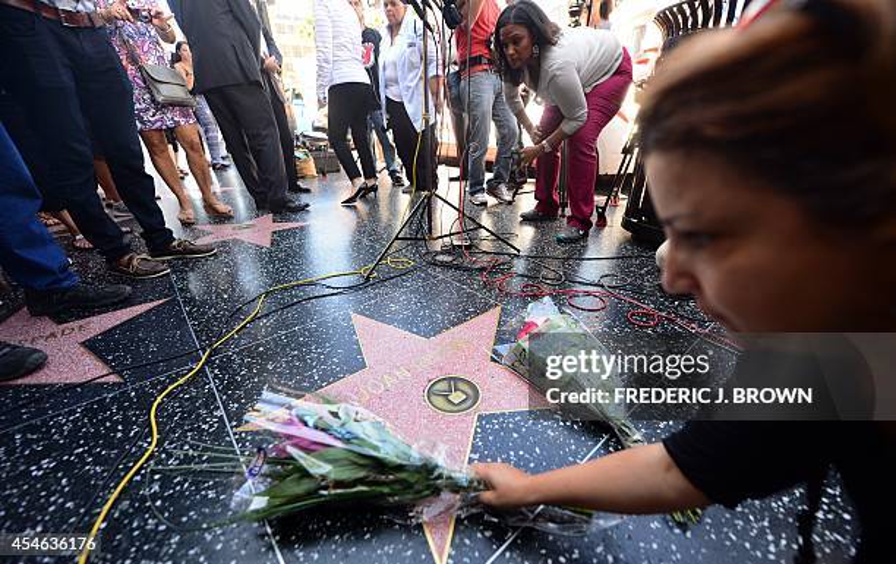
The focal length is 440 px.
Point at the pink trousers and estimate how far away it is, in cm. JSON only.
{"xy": [580, 150], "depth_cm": 201.9}
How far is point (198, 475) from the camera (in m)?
0.926
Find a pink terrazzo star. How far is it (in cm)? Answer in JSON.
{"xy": [246, 230], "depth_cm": 233.1}
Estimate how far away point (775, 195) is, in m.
0.543
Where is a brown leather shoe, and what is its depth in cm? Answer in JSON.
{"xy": [182, 251], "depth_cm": 187.6}
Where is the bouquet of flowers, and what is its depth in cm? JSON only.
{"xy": [337, 462], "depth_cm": 84.7}
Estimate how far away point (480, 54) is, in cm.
262.0
